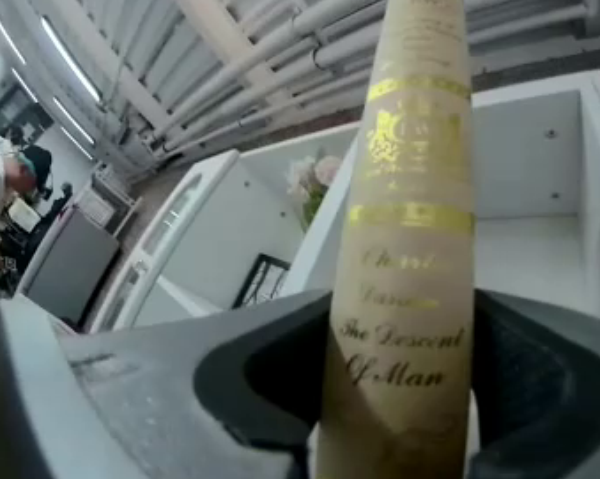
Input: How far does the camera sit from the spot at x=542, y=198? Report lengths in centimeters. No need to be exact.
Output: 29 centimeters
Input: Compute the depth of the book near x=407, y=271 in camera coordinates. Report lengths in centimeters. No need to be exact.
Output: 8 centimeters
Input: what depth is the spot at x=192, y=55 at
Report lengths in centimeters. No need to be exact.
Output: 208 centimeters
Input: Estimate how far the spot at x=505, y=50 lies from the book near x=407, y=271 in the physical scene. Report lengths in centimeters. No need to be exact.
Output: 107 centimeters
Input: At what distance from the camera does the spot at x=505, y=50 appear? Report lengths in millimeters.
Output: 592 millimeters
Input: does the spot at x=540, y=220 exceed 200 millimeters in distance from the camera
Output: Yes
